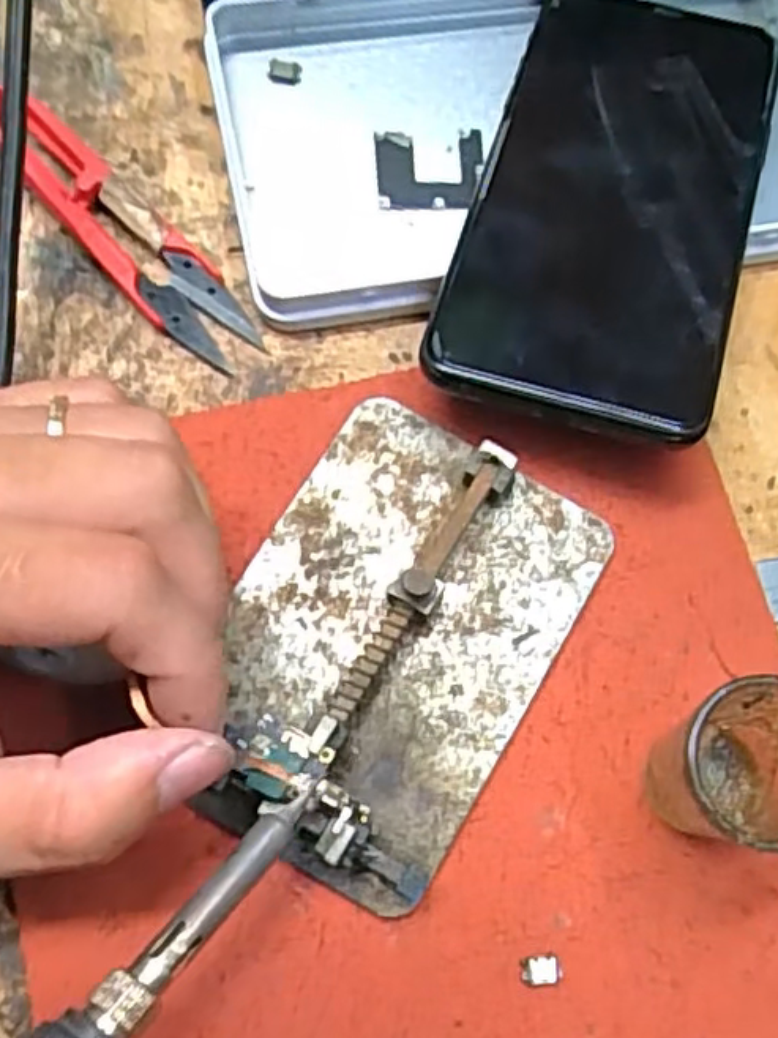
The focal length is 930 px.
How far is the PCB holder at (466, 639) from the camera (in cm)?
23.4
